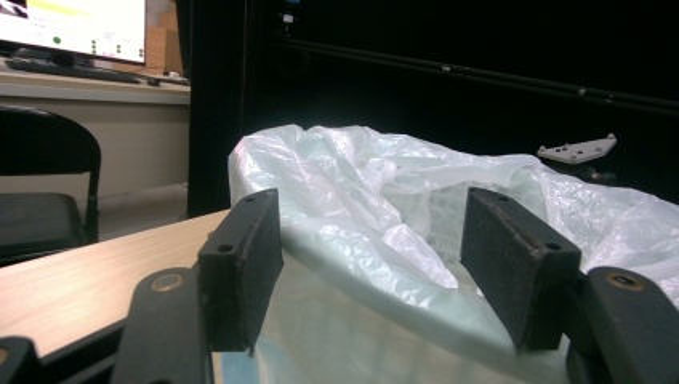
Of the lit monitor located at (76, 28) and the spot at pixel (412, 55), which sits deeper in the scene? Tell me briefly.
My answer is the lit monitor located at (76, 28).
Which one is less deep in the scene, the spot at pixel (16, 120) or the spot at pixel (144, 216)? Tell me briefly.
I'd say the spot at pixel (16, 120).
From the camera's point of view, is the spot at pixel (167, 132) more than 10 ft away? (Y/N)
N
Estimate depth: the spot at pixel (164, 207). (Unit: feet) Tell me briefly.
About 6.3 ft.
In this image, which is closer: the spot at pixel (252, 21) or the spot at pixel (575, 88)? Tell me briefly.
The nearer one is the spot at pixel (575, 88).
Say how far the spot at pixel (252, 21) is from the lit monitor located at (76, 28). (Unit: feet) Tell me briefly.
They're about 2.5 ft apart.
